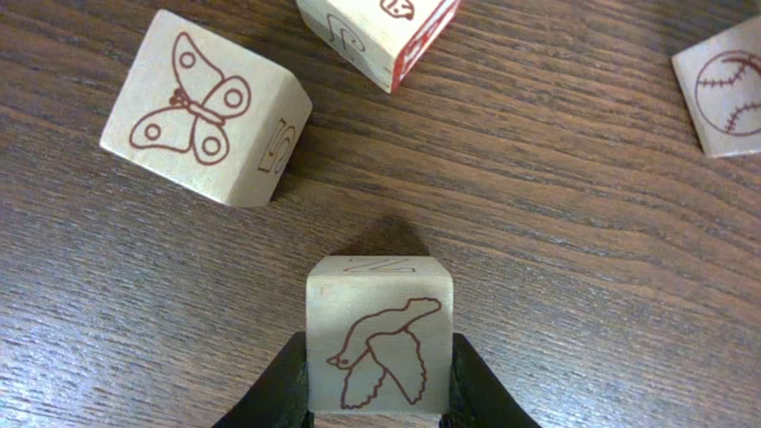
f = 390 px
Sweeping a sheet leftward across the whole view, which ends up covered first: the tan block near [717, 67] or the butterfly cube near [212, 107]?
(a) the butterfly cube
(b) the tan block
b
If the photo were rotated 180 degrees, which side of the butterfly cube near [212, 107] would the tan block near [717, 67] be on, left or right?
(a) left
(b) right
a
